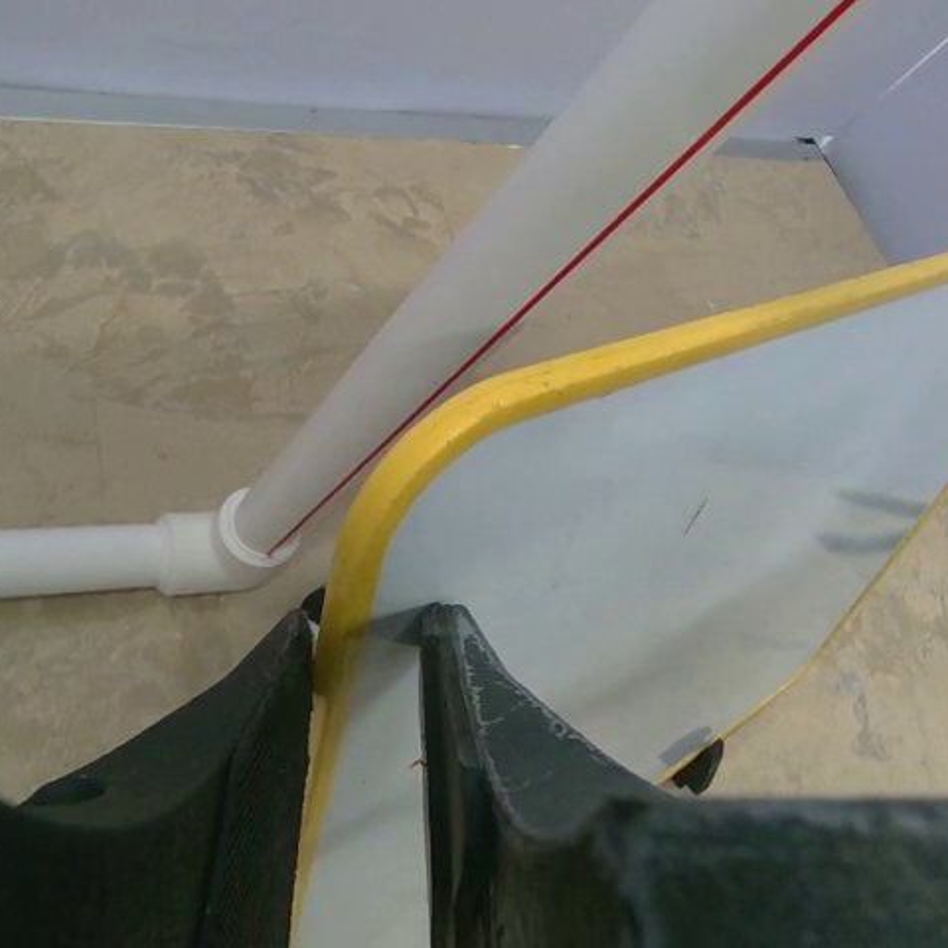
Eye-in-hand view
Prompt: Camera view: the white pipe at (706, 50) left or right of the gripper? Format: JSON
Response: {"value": "right"}

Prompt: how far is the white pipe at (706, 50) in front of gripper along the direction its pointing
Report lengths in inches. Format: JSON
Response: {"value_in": 2.3}

